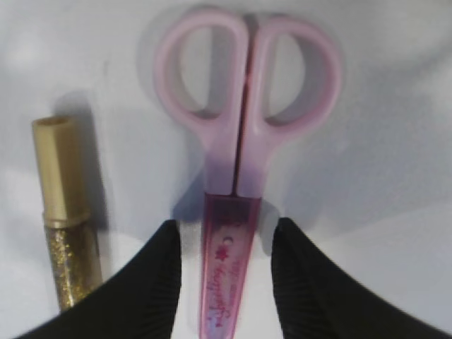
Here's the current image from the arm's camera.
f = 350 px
Question: Do I correct left or right to get aligned with the gold-capped tube seen at x=69, y=231?
Answer: left

Question: Move the end effector until it points at the pink-handled scissors seen at x=239, y=140 — how far in each direction, sideways and vertical in metres? Use signs: + is left and down.
Answer: -0.005, -0.033

